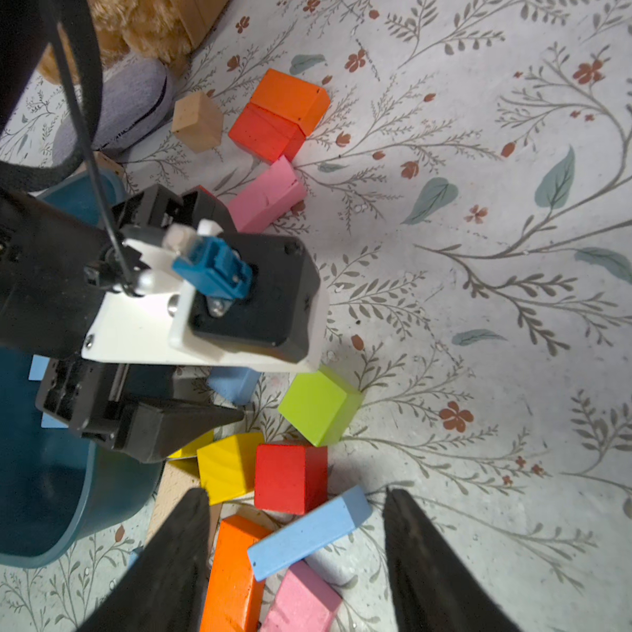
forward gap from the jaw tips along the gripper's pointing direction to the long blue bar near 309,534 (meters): 0.045
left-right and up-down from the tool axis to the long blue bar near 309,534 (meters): 0.005 right, 0.079 down
